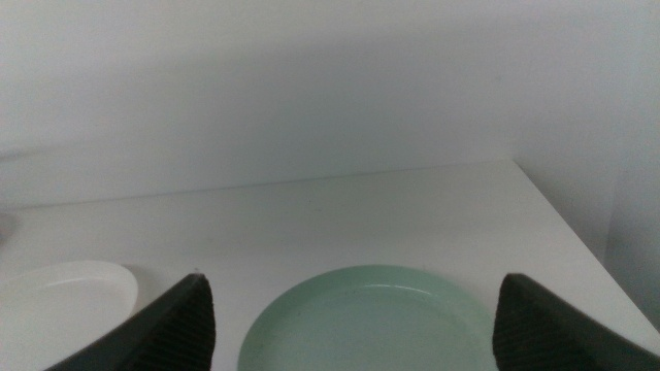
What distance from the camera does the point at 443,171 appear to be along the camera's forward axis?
637 millimetres

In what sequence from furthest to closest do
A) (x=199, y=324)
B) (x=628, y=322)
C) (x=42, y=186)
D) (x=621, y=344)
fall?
(x=42, y=186) > (x=628, y=322) > (x=199, y=324) > (x=621, y=344)

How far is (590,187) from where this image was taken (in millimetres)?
656

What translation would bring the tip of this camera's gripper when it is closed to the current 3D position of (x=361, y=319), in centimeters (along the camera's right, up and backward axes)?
(2.4, -7.5, -25.9)

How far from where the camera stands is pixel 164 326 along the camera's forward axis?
0.090 m

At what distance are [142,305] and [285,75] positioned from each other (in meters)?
0.325

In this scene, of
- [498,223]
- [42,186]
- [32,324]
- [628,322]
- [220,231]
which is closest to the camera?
[628,322]

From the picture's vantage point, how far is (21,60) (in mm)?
597

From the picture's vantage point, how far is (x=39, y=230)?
614 millimetres

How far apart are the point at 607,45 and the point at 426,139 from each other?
243mm

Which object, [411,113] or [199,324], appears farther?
[411,113]

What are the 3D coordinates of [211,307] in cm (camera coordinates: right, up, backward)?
(-2.8, -3.0, -11.8)

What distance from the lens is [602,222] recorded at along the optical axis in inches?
26.73

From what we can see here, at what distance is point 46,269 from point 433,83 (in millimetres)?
493

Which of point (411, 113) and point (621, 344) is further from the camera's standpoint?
point (411, 113)

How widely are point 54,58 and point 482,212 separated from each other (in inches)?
22.04

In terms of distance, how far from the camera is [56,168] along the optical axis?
663 millimetres

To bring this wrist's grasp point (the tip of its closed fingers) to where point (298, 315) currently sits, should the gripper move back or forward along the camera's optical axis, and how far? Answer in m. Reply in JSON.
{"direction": "forward", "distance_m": 0.271}

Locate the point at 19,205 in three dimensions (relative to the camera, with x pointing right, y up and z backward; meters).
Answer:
(-0.448, -0.026, -0.690)

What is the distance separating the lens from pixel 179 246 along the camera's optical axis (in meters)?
0.529

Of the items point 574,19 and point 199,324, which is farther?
point 574,19

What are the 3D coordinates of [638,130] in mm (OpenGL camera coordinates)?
(396, 72, -586)

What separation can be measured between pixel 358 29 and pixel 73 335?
0.445 metres

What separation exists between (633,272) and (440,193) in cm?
28.8

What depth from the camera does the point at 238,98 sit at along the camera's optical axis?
613mm

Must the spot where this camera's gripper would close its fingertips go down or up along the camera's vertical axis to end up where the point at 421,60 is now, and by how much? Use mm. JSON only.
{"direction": "up", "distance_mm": 192}

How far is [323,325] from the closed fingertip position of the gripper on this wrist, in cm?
27.1
